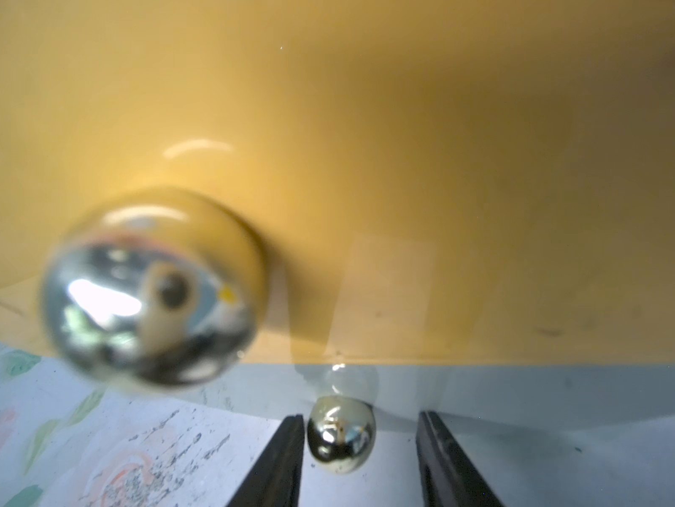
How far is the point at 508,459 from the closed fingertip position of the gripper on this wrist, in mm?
80

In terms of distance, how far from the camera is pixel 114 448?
0.603ft

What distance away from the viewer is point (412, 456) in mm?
130

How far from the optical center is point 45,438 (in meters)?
0.207

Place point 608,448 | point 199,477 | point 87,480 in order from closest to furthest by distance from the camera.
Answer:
point 608,448, point 199,477, point 87,480

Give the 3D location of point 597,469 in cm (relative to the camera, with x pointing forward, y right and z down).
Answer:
(10.7, 10.6, 8.2)

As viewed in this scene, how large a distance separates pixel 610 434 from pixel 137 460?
249mm

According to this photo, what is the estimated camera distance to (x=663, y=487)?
0.323ft

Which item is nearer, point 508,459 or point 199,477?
point 508,459

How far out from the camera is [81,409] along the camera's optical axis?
0.213 m

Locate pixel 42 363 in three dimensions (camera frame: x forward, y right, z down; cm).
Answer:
(25.8, -25.5, 8.9)

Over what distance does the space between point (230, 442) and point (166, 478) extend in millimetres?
40

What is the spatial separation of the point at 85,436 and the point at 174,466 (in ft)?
0.273

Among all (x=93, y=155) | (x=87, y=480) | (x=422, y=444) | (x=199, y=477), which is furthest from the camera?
(x=87, y=480)

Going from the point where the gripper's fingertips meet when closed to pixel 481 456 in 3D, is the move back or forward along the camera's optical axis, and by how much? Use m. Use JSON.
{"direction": "forward", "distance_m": 0.028}

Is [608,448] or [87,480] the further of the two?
[87,480]

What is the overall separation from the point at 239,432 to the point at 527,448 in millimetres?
149

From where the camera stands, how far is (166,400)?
0.636 ft

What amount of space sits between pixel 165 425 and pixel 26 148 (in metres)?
0.187

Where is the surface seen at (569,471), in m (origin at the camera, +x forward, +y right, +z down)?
(0.110, 0.096, 0.084)

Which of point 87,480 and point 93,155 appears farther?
point 87,480

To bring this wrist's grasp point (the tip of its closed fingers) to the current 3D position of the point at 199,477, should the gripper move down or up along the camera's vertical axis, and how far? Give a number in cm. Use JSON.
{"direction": "down", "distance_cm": 6.1}

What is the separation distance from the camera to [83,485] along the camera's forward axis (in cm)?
17.6

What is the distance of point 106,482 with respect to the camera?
0.565ft

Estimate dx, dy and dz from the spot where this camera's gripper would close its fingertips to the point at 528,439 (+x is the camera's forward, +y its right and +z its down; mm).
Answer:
(27, 80, 24)

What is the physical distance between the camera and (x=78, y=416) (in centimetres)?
20.9

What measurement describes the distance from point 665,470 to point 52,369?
1.301ft
